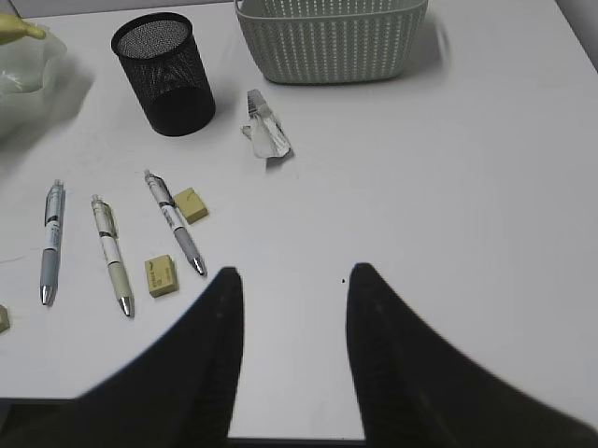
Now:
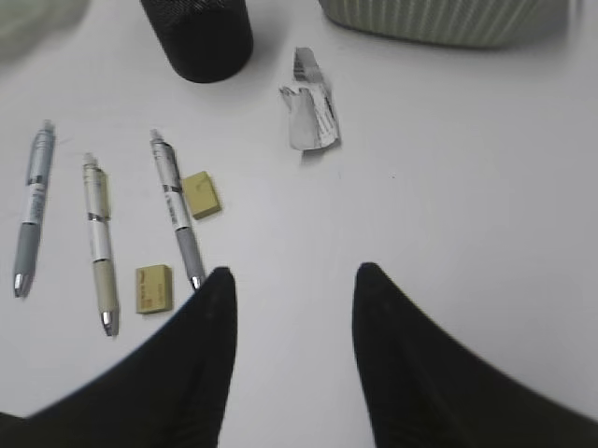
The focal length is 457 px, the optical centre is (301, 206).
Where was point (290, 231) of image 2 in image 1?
[265, 215]
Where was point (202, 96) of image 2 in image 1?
[181, 143]
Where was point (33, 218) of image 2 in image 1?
[52, 245]
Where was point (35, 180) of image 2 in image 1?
[52, 219]
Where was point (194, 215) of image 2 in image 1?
[187, 219]
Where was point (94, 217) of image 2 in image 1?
[105, 234]
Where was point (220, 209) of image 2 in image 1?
[207, 213]
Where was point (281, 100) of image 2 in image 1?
[243, 135]
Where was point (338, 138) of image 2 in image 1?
[291, 149]
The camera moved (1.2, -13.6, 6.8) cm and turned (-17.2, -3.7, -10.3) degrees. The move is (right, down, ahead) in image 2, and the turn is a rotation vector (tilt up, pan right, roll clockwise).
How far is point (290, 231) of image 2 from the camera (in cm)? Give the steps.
Same point in image 1: (265, 215)
Lens distortion: small
Without the rotation = (265, 215) rotated by (17.2, 3.7, 10.3) degrees = (305, 71)
Disparity in y = 71 - 231 = -160 px
Pixels from centre = 71 - 206 = -135 px
Depth = (focal length · move down - pixels from centre · move ahead) / disparity = (457 · (-13.6) - (-135) · 6.8) / (-160) = (-6215.2 - (-918)) / (-160) = -5297.2 / (-160) = 33.1 cm
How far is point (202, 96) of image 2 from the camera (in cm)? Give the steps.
Same point in image 1: (181, 143)
Lens distortion: small
Without the rotation = (181, 143) rotated by (17.2, 3.7, 10.3) degrees = (229, -25)
Disparity in y = -25 - 96 = -121 px
Pixels from centre = -25 - 206 = -231 px
Depth = (focal length · move down - pixels from centre · move ahead) / disparity = (457 · (-13.6) - (-231) · 6.8) / (-121) = (-6215.2 - (-1570.8)) / (-121) = -4644.4 / (-121) = 38.4 cm
